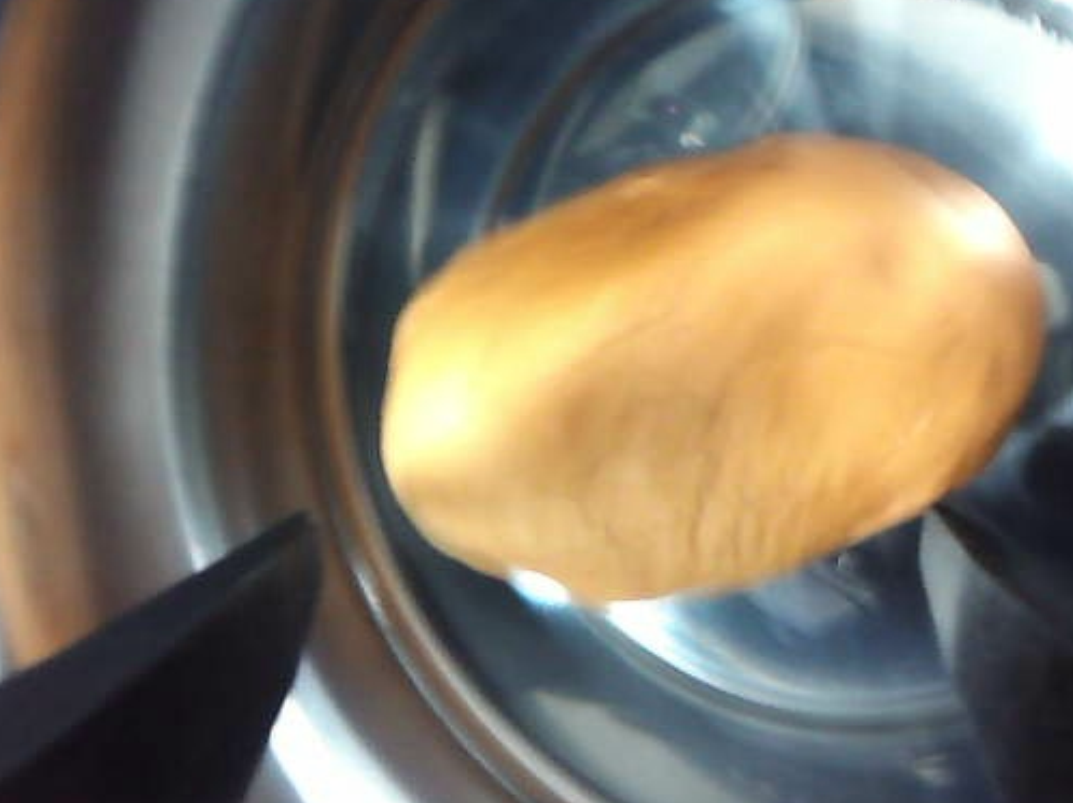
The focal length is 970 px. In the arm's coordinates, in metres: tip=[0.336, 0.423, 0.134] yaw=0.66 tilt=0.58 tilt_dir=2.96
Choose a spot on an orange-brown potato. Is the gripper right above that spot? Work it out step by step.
Orange-brown potato: at (725, 367)
Spot straight below the gripper: (630, 542)
Offset right in the image ≈ 0.015 m
Offset up in the image ≈ 0.023 m
Image right, in the arm's axes = (cos(yaw), sin(yaw)) = (cos(0.66), sin(0.66)) = (0.790, 0.613)
Image up, in the arm's axes = (-sin(yaw), cos(yaw)) = (-0.613, 0.790)
Move = offset right × image right + offset up × image up = 0.015 × (0.790, 0.613) + 0.023 × (-0.613, 0.790) = (-0.002, 0.027) m
Goal = tip + move = (0.336, 0.423) + (-0.002, 0.027) = (0.334, 0.450) m
Distance to move = √((-0.002)² + 0.027²) = 0.027 m
Lined up (within 0.02 m)? 0.027 ≥ 0.02, so no
